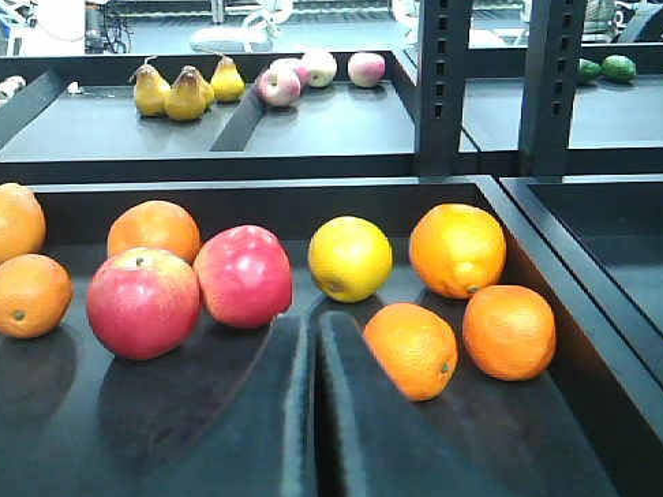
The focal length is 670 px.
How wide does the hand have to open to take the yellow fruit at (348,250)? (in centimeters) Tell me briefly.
Looks like 8.2 centimetres.
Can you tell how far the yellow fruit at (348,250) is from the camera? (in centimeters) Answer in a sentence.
I'd estimate 64.2 centimetres.
